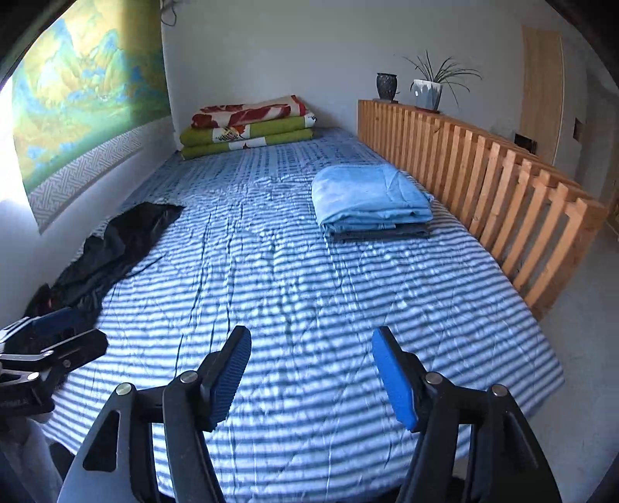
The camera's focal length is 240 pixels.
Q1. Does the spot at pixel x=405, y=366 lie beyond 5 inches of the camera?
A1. No.

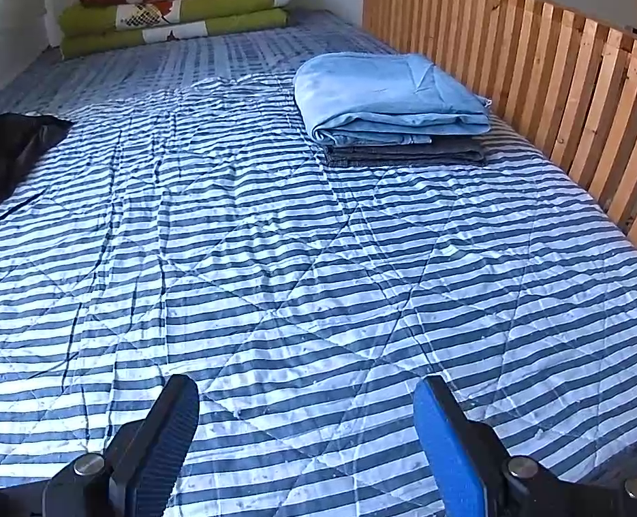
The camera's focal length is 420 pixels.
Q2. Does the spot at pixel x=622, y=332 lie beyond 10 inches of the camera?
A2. Yes.

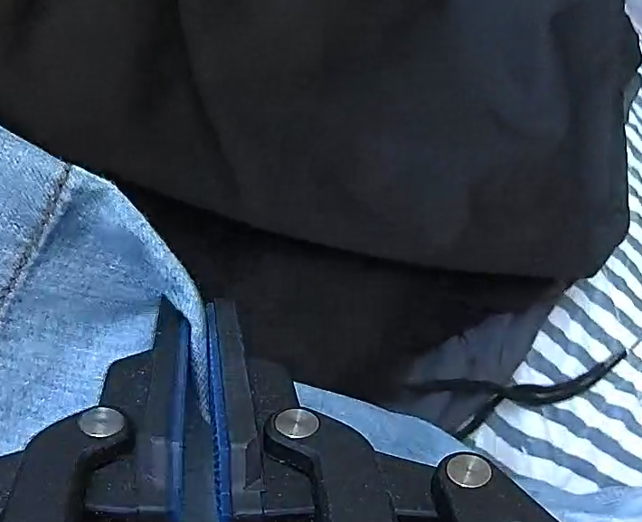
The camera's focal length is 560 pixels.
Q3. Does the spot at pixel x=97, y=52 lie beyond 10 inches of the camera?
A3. No.

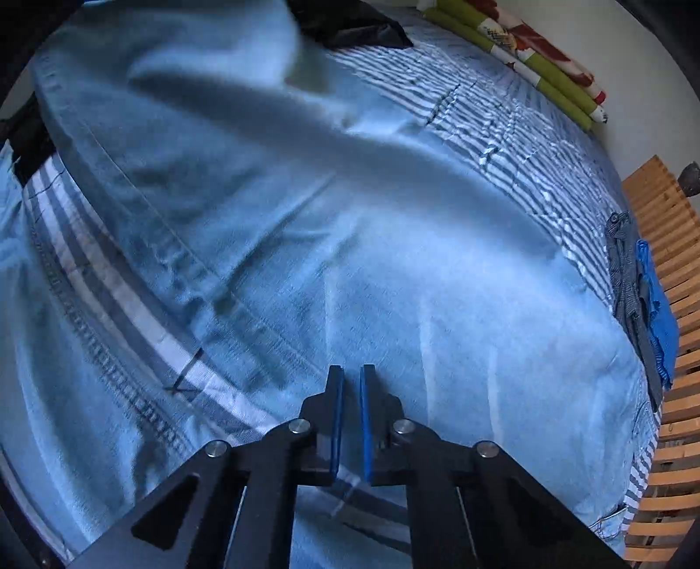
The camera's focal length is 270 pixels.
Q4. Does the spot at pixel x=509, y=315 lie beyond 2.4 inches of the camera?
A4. Yes.

